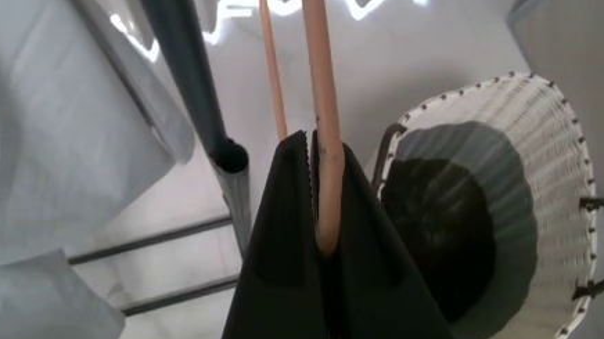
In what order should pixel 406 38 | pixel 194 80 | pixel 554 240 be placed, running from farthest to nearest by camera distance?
pixel 406 38 > pixel 554 240 > pixel 194 80

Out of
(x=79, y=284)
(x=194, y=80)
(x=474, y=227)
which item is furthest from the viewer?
(x=474, y=227)

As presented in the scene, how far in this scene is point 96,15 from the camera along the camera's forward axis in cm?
37.3

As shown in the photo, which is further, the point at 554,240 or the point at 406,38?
the point at 406,38

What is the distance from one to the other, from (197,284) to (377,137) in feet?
1.865

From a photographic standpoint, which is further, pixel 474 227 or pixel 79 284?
pixel 474 227

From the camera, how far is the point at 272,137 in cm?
112.6

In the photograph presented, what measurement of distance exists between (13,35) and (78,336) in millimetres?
495

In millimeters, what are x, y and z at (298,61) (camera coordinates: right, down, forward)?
(-11, -287, 1187)

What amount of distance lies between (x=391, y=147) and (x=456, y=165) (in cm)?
41.0

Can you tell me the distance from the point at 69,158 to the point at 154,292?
0.655 meters

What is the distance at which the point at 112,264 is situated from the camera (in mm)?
1014

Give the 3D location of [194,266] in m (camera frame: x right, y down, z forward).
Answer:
(-0.251, 0.226, 1.034)

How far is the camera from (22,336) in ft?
1.695

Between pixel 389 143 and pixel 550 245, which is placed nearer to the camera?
pixel 389 143

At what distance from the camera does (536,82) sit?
28.73 inches

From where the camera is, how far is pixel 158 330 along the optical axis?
99.7 cm

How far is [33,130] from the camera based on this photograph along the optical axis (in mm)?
374

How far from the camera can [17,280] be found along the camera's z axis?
470mm

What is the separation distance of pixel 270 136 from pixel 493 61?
0.644 m

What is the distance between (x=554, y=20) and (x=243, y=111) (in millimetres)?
821

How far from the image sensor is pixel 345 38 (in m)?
1.217

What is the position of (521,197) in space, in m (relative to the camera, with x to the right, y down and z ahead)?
(0.402, 0.051, 0.849)
